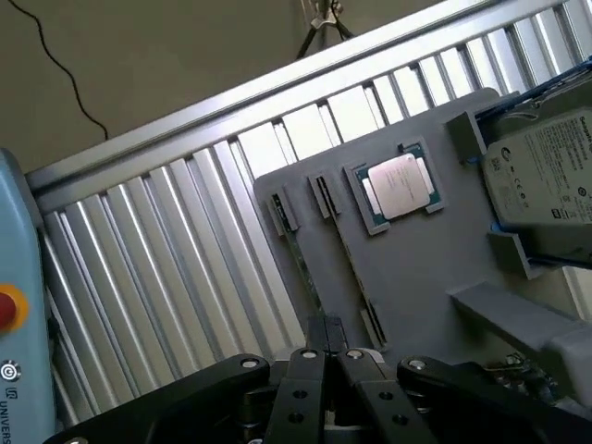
Depth to the grey parts holder @ (x=416, y=268), please. (in millimeters) Return JSON.
=> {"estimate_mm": 293}
Depth to the ram @ (x=298, y=268), please. (in millimeters) Return JSON.
=> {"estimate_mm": 301}
Depth to the hard drive @ (x=545, y=175), please. (in millimeters) Return JSON.
=> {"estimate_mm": 212}
Depth to the processor chip @ (x=399, y=185), please. (in millimeters) Return JSON.
=> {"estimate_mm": 276}
